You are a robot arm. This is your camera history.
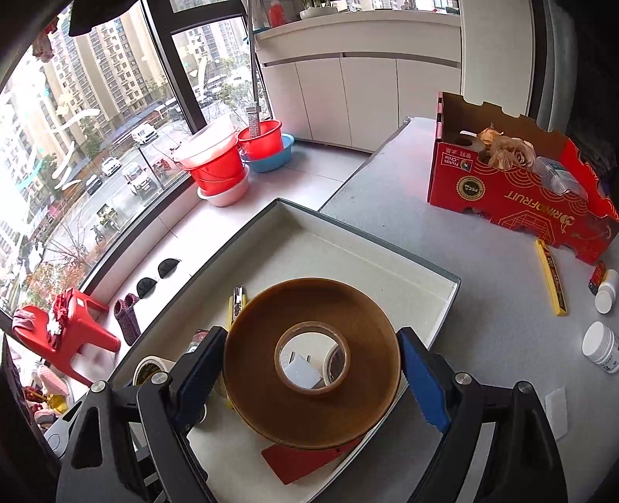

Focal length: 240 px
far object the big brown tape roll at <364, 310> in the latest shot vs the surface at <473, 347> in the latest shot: The surface at <473, 347> in the latest shot
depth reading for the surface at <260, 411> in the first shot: 89 mm
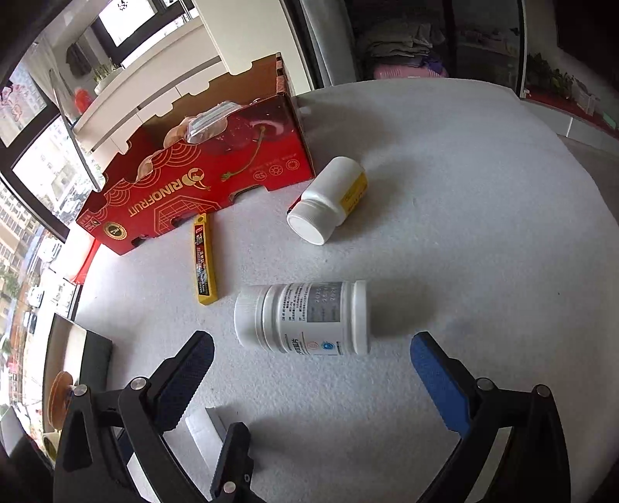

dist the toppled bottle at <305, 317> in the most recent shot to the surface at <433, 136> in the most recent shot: 222 mm
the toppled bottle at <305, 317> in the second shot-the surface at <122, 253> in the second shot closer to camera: The toppled bottle at <305, 317> in the second shot
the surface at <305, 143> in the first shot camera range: 1485 mm
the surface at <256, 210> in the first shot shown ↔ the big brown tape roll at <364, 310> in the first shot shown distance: 1128 mm
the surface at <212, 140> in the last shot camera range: 154 mm
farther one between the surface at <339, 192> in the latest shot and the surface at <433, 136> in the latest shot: The surface at <433, 136> in the latest shot
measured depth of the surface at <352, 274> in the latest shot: 152 mm
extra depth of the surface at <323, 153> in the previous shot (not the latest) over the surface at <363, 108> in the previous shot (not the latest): 381 mm
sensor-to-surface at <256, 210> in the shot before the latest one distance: 1156 mm
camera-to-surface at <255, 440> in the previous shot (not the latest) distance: 145 mm
